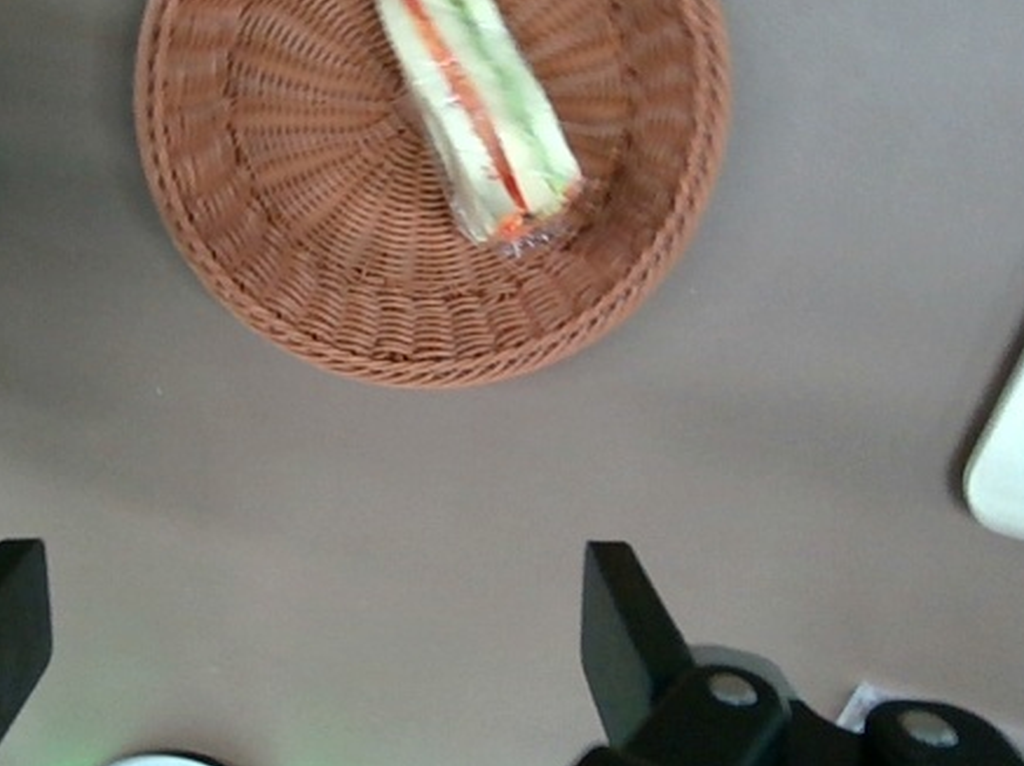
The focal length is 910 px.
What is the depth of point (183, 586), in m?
0.612
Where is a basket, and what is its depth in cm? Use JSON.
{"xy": [282, 146], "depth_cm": 50.5}
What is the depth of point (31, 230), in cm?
54.4
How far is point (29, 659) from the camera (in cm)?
14.2
